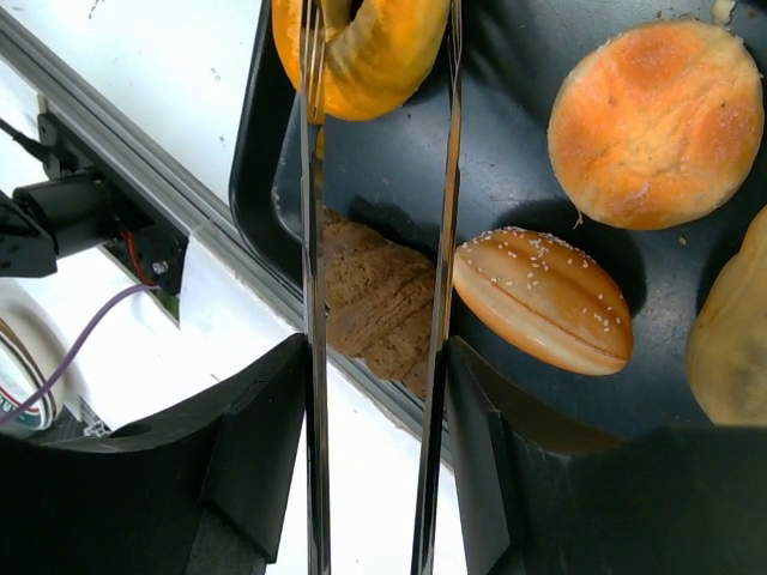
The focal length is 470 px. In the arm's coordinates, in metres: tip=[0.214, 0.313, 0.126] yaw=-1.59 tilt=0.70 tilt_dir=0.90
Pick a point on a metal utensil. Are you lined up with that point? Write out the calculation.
Metal utensil: at (438, 358)
Where the gripper would land if lowered vertically: (467, 273)
Gap right in the picture ~ 0.022 m (as if seen from straight overhead; perspective puts the point's pixel left of the landing spot)
Gap up in the picture ~ 0.001 m
Picture right, in the arm's axes = (cos(yaw), sin(yaw)) = (cos(-1.59), sin(-1.59)) = (-0.019, -1.000)
Picture up, in the arm's axes = (-sin(yaw), cos(yaw)) = (1.000, -0.019)
Move = gap right * picture right + gap up * picture up = 0.022 * (-0.019, -1.000) + 0.001 * (1.000, -0.019) = (0.001, -0.022) m
Target = tip + move = (0.214, 0.313) + (0.001, -0.022) = (0.215, 0.291) m
Length of the move = sqrt(0.001**2 + (-0.022)**2) = 0.022 m
Lined up (within 0.02 m)? 0.022 >= 0.02, so no
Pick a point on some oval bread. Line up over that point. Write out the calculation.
Oval bread: at (536, 290)
Where the gripper would land if lowered vertically: (467, 273)
Gap right in the picture ~ 0.030 m
Gap up in the picture ~ 0.001 m
Picture right, in the arm's axes = (cos(yaw), sin(yaw)) = (cos(-1.59), sin(-1.59)) = (-0.019, -1.000)
Picture up, in the arm's axes = (-sin(yaw), cos(yaw)) = (1.000, -0.019)
Move = gap right * picture right + gap up * picture up = 0.030 * (-0.019, -1.000) + 0.001 * (1.000, -0.019) = (0.000, -0.030) m
Target = tip + move = (0.214, 0.313) + (0.000, -0.030) = (0.214, 0.283) m
Length of the move = sqrt(0.000**2 + (-0.030)**2) = 0.030 m
Lined up to begin with (within 0.02 m)? 0.030 >= 0.02, so no
